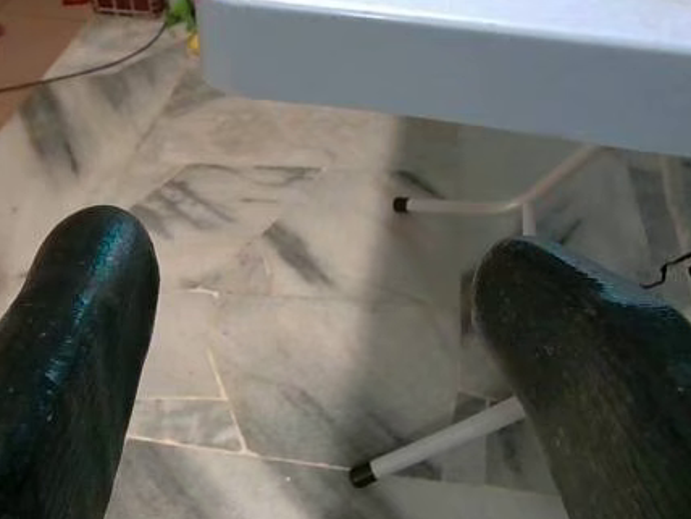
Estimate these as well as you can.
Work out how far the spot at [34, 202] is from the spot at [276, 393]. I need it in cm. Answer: Estimated: 59 cm.
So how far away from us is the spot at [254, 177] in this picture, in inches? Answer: The spot at [254, 177] sits about 47 in away.
